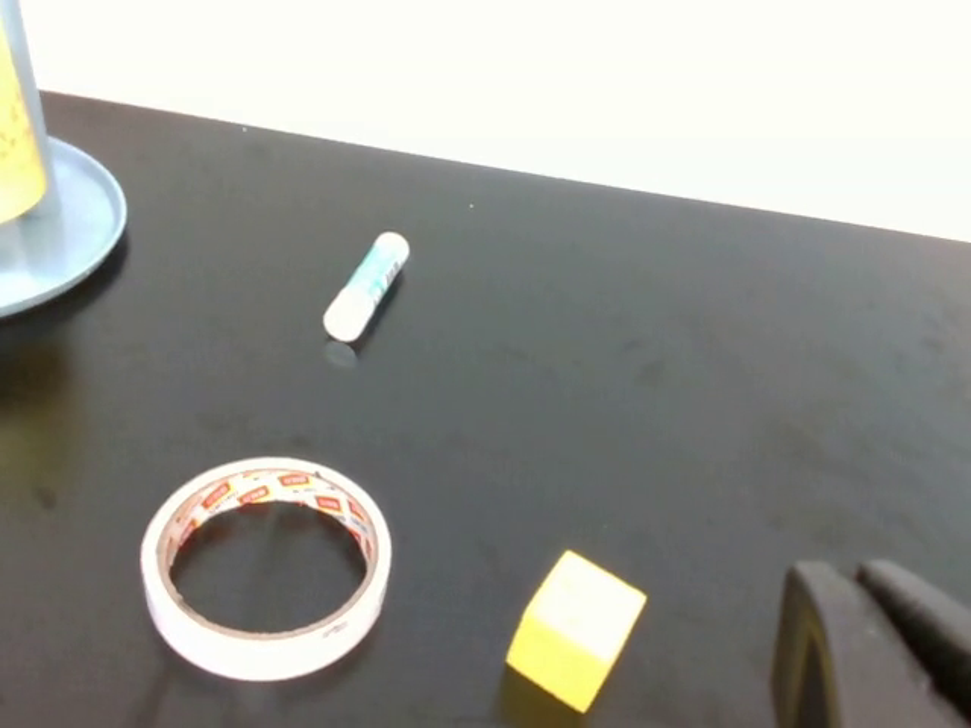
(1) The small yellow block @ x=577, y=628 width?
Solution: roughly 3.7 cm
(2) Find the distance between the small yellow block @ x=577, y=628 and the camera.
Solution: roughly 33.6 cm
